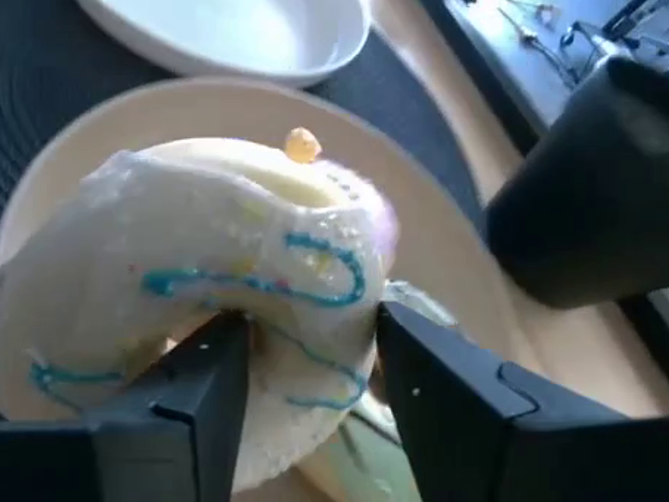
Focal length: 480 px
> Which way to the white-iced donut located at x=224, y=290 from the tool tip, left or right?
left
